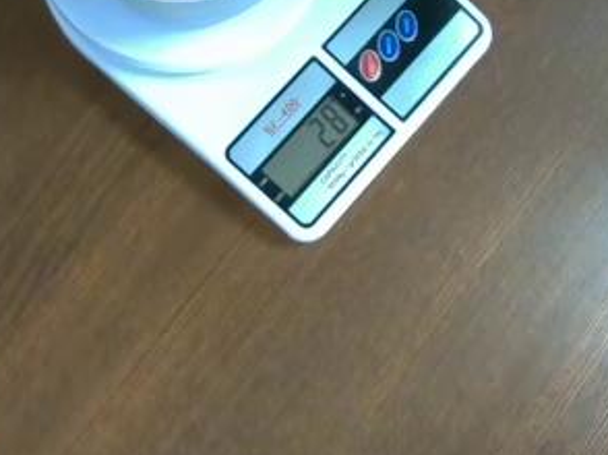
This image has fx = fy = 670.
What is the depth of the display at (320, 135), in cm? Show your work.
Physical span ≈ 5.0 cm
Edges: (277, 183), (344, 109)
Apparent span = √((344 - 277)² + (183 - 109)²) = 100 px
Distance = focal length × physical span / apparent span = 670 × 5.0 / 100 = 33.5 cm
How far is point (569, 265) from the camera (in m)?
0.35
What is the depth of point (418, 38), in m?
0.34
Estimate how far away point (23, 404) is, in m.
0.32
